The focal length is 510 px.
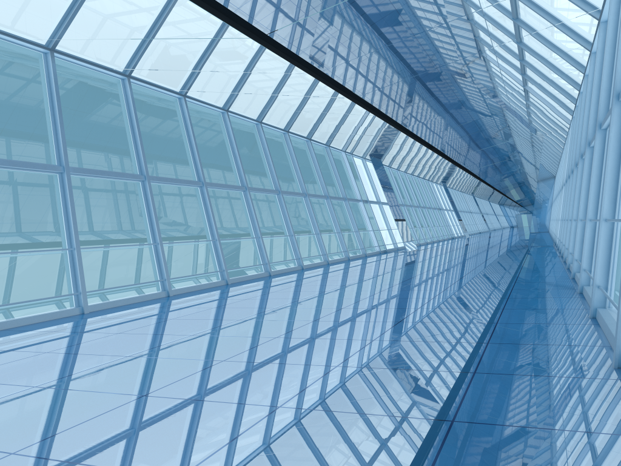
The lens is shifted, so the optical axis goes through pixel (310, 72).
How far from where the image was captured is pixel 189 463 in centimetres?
234

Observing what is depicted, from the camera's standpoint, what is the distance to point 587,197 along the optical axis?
8.96 m

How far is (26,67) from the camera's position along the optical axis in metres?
53.4

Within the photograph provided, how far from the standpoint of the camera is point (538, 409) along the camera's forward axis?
2.76 m

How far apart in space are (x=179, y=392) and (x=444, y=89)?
29.5 feet

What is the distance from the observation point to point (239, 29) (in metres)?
6.79

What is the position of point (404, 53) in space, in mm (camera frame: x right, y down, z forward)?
(1605, -329, 8794)

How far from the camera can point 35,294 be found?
46294 mm

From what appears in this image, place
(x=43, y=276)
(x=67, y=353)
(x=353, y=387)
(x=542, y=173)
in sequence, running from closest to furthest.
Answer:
(x=353, y=387), (x=67, y=353), (x=542, y=173), (x=43, y=276)

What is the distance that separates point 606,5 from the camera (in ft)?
28.9

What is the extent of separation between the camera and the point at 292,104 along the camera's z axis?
12203mm

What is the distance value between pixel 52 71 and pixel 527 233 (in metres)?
42.9

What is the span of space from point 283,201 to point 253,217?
203cm

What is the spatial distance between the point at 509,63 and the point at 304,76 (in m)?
4.61

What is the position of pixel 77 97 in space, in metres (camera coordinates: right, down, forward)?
(-23.33, 2.51, 51.36)

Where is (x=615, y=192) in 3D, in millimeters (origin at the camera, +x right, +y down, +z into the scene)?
(3219, 1255, 5413)

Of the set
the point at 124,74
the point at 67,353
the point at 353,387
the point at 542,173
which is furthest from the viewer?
the point at 542,173

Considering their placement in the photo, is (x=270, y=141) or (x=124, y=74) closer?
(x=124, y=74)

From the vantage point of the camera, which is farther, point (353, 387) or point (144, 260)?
point (144, 260)

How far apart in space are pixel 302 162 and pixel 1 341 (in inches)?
1343

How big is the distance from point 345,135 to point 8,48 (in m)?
49.6

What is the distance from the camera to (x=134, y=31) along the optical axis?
7431mm

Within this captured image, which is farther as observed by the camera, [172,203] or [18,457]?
[172,203]
